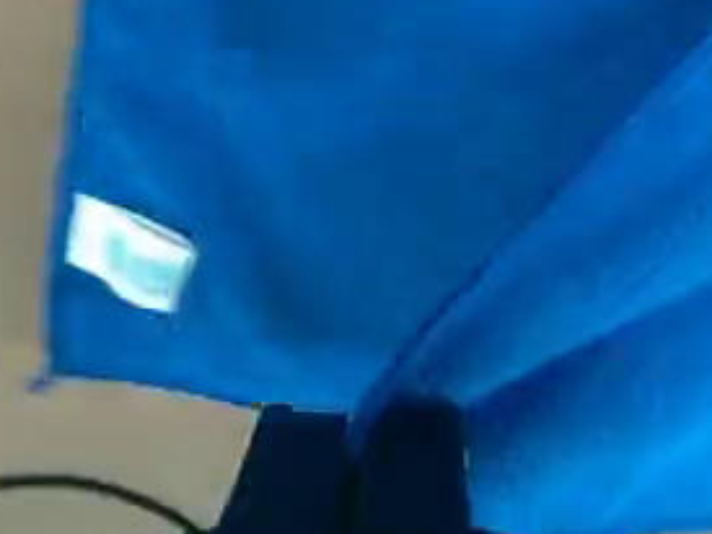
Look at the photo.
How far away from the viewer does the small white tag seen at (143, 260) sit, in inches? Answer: 10.8 inches.
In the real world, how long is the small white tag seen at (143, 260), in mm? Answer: Around 34 millimetres long.
